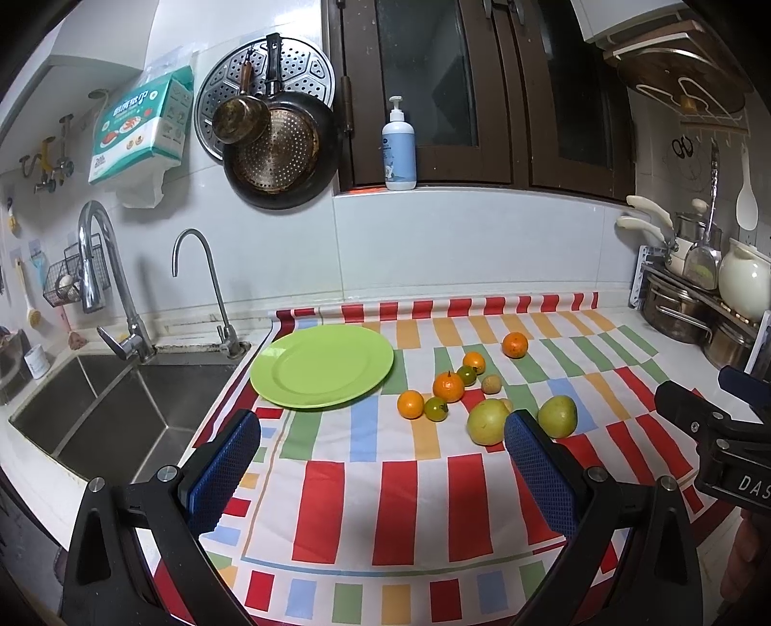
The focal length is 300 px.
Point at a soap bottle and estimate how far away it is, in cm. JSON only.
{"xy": [399, 149], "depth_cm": 46.4}
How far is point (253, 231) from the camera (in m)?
0.523
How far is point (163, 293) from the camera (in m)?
0.577
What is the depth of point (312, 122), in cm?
39.2
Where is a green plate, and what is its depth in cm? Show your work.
Location: (322, 366)
Edge pixels: (251, 383), (393, 349)
Apparent size = sqrt((393 - 251)^2 + (383 - 349)^2) = 146 px
Physical size ≈ 21.9 cm
Distance = focal length * physical size / apparent size = 300 * 21.9 / 146 = 45.0 cm
